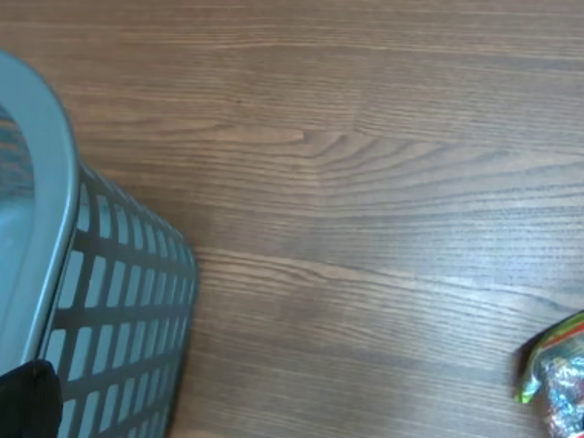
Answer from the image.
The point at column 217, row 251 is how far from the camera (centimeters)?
Roughly 47.7 cm.
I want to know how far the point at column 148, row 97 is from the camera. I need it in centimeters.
Roughly 52.1 cm.
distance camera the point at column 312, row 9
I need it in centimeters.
Roughly 50.2 cm.
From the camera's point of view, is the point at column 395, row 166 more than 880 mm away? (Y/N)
N.
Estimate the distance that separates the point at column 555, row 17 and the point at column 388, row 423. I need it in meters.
Roughly 0.399 m.
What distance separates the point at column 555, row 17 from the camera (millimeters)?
Roughly 451 mm.
